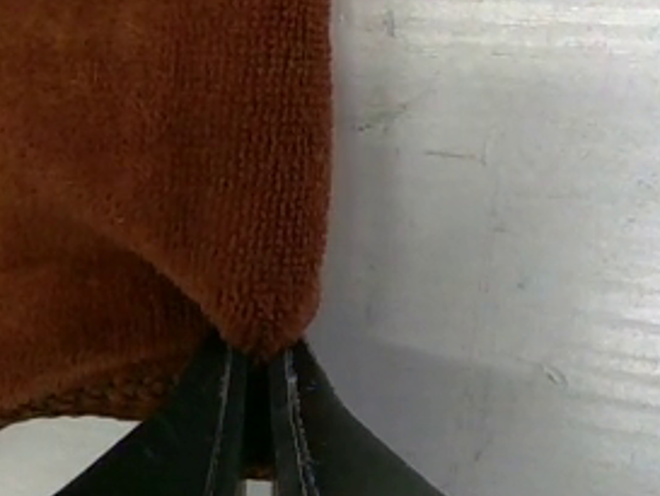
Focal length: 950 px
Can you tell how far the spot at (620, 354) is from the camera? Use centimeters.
14.4 centimeters.

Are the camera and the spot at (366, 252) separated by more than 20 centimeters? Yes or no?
No.

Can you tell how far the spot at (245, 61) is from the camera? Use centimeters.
13.4 centimeters.

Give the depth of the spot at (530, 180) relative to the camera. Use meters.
0.142 meters.

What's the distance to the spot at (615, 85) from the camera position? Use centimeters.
13.8 centimeters.

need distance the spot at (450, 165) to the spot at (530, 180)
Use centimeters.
1.2 centimeters.

